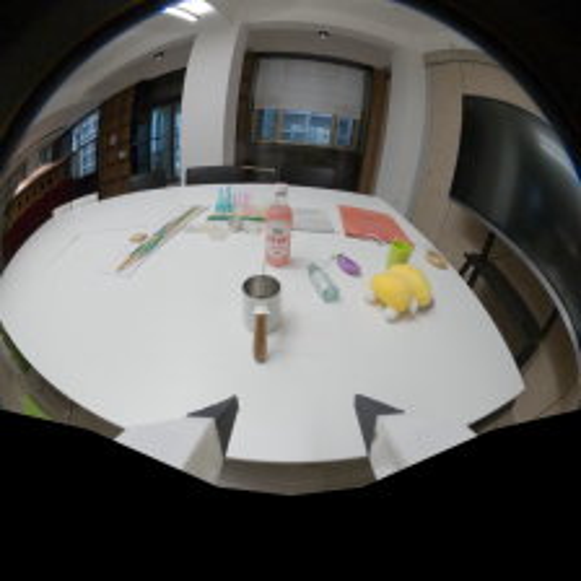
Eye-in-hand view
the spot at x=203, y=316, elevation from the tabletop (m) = 0.000
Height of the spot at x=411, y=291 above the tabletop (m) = 0.067
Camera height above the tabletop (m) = 0.338
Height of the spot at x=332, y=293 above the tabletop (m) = 0.023
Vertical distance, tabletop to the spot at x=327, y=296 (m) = 0.019
